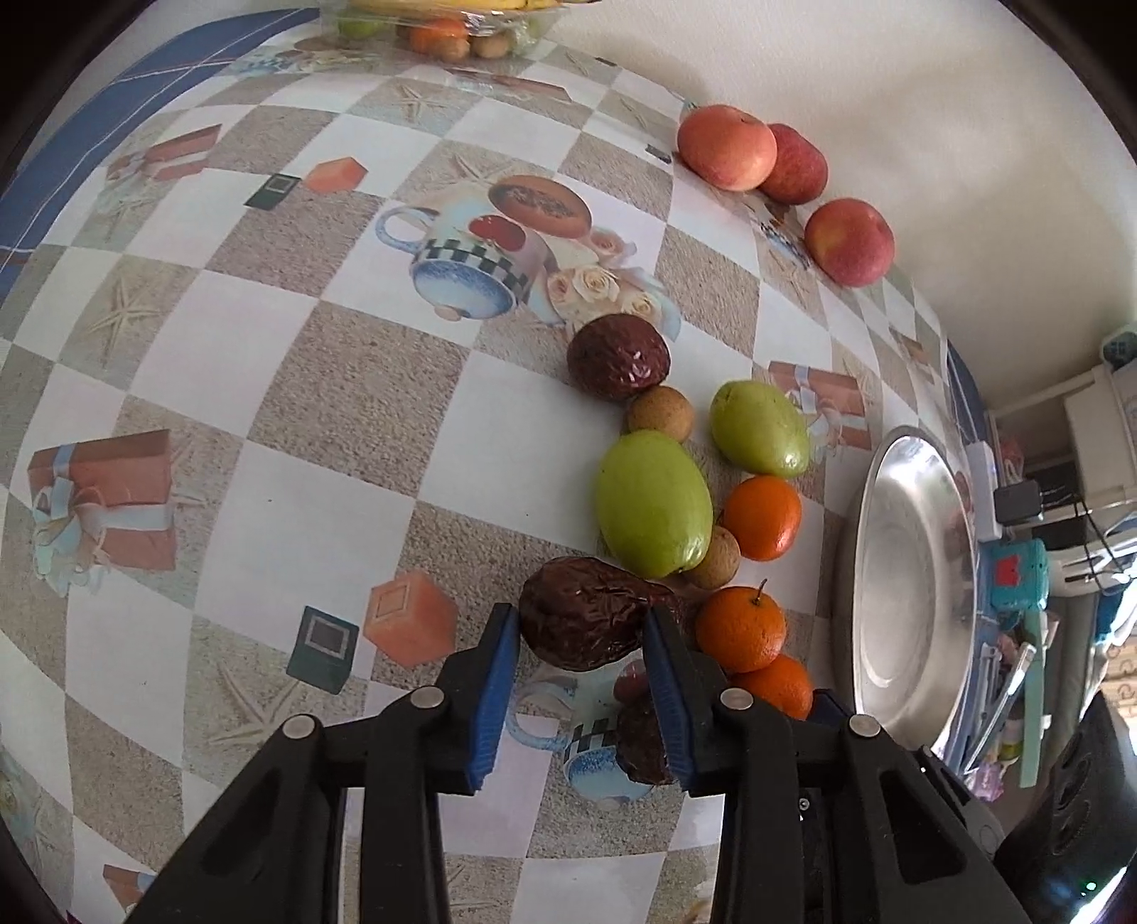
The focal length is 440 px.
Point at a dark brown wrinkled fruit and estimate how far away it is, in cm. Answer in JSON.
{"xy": [582, 608], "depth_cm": 11.6}
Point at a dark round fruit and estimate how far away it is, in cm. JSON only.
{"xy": [641, 758], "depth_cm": 12.2}
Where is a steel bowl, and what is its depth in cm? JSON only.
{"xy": [906, 563], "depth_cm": 25.1}
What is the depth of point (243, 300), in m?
0.121
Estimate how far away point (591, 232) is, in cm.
18.7
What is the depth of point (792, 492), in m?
0.166
